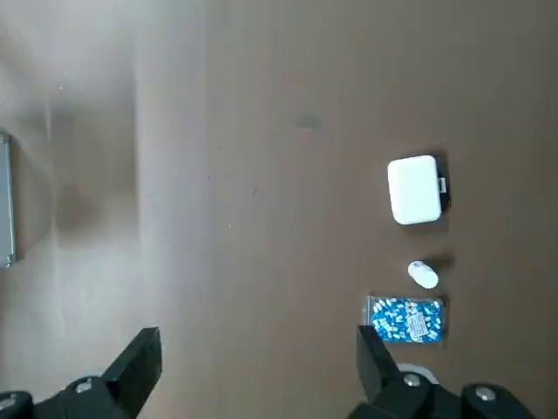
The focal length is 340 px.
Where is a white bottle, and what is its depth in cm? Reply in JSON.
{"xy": [421, 272], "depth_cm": 55.7}
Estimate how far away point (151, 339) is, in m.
0.131
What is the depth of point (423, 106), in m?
0.560
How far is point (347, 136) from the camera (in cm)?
57.3
